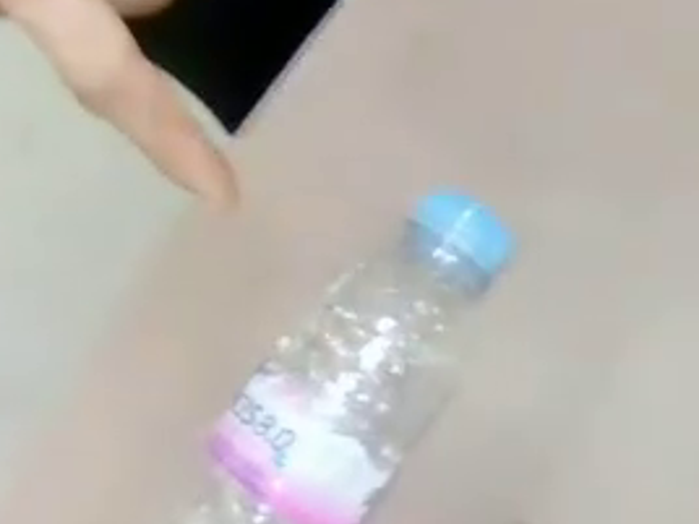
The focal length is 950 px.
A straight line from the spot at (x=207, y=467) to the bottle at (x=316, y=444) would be 73 mm long.
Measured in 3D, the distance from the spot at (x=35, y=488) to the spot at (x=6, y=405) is 1125 mm.
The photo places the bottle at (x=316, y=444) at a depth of 272 mm.
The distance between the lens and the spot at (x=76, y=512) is 334 mm.
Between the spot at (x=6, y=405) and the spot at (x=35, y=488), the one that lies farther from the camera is the spot at (x=6, y=405).
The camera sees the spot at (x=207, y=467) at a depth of 328 mm.
